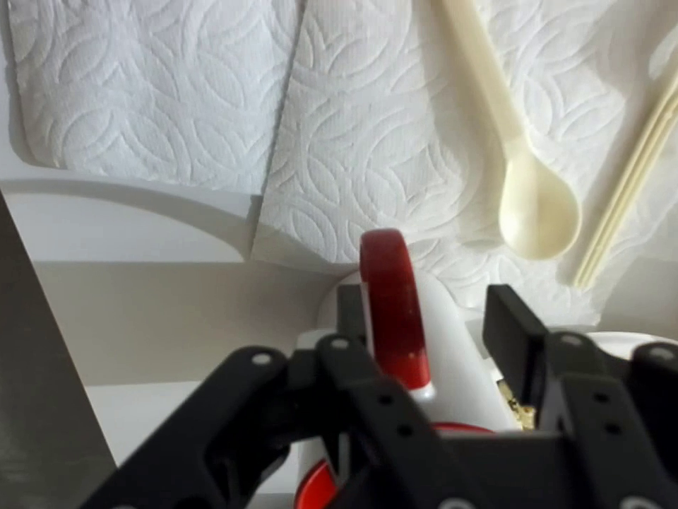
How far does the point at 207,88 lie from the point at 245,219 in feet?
0.196

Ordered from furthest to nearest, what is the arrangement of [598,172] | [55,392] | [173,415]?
[55,392]
[598,172]
[173,415]

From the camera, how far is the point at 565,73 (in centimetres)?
20.9

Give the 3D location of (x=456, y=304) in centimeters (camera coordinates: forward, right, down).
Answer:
(26.1, 5.9, 2.5)

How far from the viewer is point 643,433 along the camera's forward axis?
0.088 m

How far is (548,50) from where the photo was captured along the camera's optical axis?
205 mm

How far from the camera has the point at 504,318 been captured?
150 mm

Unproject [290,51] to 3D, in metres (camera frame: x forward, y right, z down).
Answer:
(0.202, -0.019, -0.079)

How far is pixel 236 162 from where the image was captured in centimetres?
22.2

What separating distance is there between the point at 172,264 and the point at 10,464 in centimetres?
149.1

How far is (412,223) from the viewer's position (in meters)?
0.238

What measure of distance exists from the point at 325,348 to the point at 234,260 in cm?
13.5

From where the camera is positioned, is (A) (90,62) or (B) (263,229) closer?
(A) (90,62)

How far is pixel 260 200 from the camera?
23.3cm

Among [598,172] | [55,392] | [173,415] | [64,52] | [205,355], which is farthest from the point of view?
[55,392]

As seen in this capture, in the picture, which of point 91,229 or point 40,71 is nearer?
point 40,71

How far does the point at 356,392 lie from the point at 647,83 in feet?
0.630

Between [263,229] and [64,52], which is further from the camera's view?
[263,229]

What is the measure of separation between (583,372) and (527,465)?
0.032m

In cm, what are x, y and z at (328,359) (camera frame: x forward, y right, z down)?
(12.0, -0.2, 2.4)

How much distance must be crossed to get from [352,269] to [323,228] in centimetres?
2.7

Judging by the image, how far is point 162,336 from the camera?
0.887ft

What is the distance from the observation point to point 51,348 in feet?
3.906
